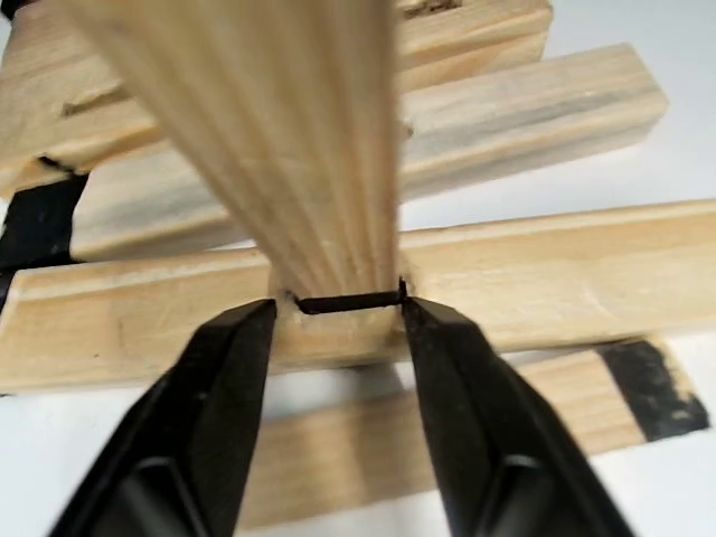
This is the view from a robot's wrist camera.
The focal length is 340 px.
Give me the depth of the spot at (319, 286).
3.7 inches
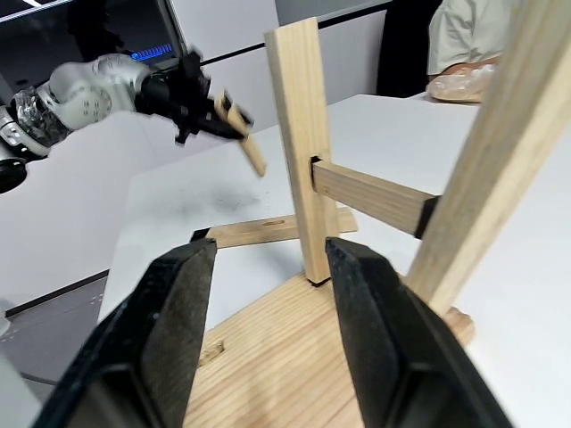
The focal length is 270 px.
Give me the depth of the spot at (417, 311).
2.4 inches
